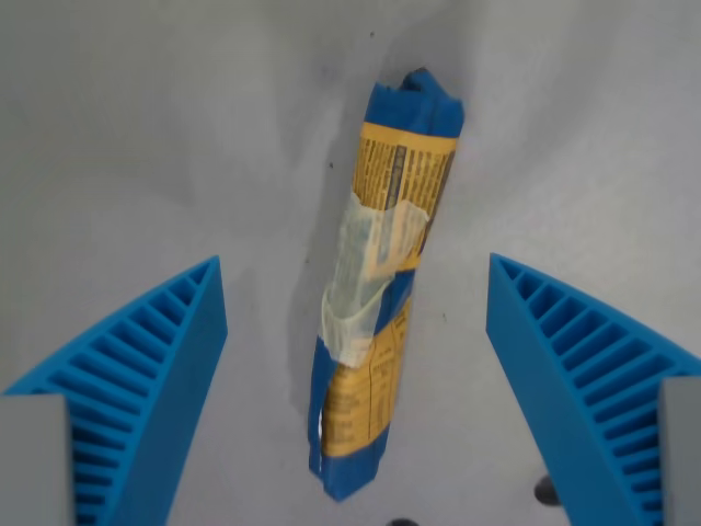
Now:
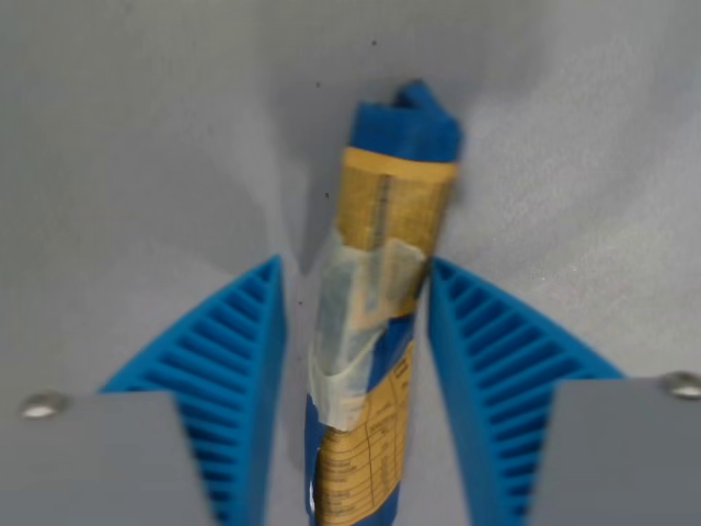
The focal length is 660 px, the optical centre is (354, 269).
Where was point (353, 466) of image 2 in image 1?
[357, 400]
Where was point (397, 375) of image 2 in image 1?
[396, 324]
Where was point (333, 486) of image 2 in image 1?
[339, 416]
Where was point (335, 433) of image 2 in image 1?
[344, 369]
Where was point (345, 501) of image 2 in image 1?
[347, 431]
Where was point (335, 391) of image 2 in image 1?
[348, 332]
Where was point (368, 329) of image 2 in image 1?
[379, 279]
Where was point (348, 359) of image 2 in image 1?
[361, 304]
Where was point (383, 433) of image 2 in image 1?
[383, 374]
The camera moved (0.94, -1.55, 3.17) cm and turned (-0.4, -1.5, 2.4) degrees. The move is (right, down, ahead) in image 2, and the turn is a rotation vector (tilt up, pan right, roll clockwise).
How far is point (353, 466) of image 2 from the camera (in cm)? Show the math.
Same point in image 1: (357, 400)
Lens distortion: small
Corrected for the turn = (357, 400) rotated by (0.4, 1.5, -2.4) degrees = (380, 395)
Shift in y = 395 - 466 = -71 px
Pixels from centre = 395 - 269 = 126 px
Depth = (focal length × move down - pixels from centre × move ahead) / shift = (660 × (-1.55) - 126 × 3.17) / (-71) = (-1023 - 399.42) / (-71) = -1422.42 / (-71) = 20.0 cm
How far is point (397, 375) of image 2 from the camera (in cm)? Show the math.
Same point in image 1: (396, 324)
Lens distortion: small
Corrected for the turn = (396, 324) rotated by (0.4, 1.5, -2.4) degrees = (416, 317)
Shift in y = 317 - 375 = -58 px
Pixels from centre = 317 - 269 = 48 px
Depth = (focal length × move down - pixels from centre × move ahead) / shift = (660 × (-1.55) - 48 × 3.17) / (-58) = (-1023 - 152.16) / (-58) = -1175.16 / (-58) = 20.3 cm
